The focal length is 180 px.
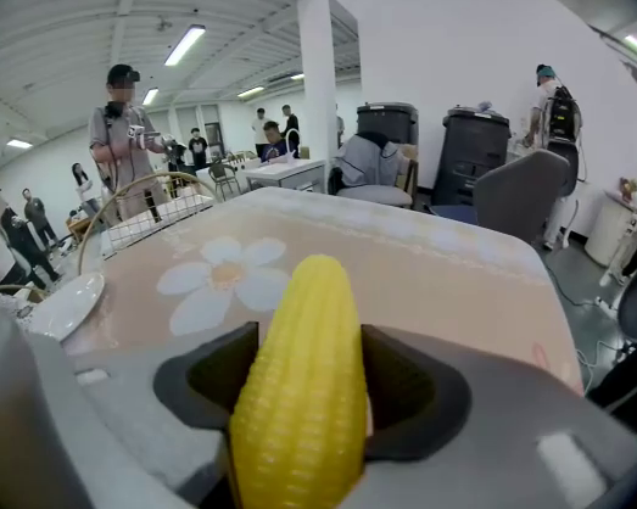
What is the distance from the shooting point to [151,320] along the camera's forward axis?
150 mm

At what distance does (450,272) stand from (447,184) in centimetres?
164.7

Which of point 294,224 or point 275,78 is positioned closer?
point 294,224

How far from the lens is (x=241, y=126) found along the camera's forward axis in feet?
14.410

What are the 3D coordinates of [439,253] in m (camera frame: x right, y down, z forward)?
(0.156, 0.002, 0.217)

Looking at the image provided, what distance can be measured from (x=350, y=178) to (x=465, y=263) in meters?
1.060

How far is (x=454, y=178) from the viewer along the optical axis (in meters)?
1.290

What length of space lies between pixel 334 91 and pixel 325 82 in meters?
0.148

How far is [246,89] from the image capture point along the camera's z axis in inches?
143.65

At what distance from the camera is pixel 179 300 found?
0.175 m

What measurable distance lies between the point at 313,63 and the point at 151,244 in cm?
198.0

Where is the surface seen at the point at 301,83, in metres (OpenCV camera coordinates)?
(-0.379, -4.307, 3.482)

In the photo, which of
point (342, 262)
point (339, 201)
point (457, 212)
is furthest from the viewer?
point (457, 212)

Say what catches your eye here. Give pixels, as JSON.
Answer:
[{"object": "small white plate", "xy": [65, 308]}, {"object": "yellow corn cob", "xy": [302, 398]}]

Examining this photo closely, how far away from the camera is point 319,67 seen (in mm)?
1194

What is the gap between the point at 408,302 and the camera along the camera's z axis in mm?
166

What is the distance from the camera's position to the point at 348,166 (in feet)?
3.625

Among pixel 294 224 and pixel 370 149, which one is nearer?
pixel 294 224
